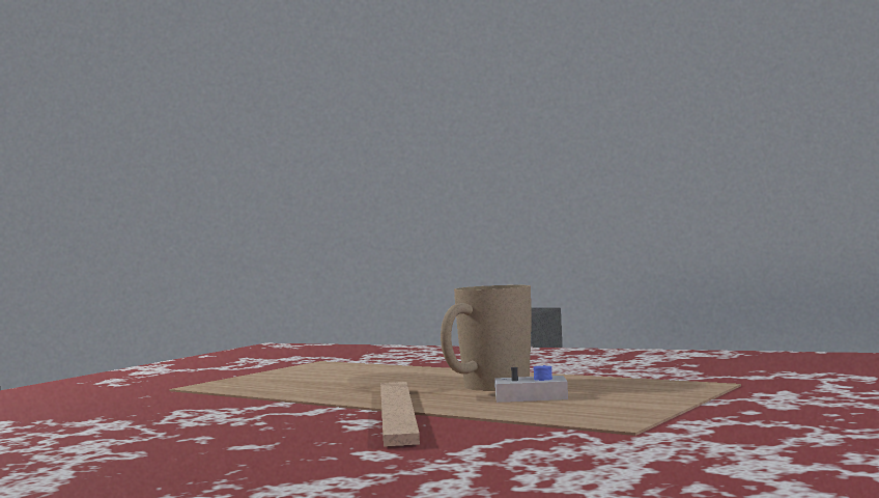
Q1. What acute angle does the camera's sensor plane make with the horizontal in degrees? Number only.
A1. 90

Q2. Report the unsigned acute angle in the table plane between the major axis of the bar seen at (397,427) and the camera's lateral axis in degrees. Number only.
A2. 86

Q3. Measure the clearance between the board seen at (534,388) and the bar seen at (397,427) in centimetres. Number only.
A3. 7

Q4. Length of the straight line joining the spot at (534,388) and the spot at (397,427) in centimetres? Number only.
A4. 17

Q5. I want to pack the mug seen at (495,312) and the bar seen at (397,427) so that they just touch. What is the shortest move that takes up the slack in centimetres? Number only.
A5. 4

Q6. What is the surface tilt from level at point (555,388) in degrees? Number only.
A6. 90

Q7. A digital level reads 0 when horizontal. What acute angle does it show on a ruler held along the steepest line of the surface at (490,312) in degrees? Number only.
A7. 88

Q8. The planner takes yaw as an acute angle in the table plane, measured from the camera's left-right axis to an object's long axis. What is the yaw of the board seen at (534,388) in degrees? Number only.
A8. 2

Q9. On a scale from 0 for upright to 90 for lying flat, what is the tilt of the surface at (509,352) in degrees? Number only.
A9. 4

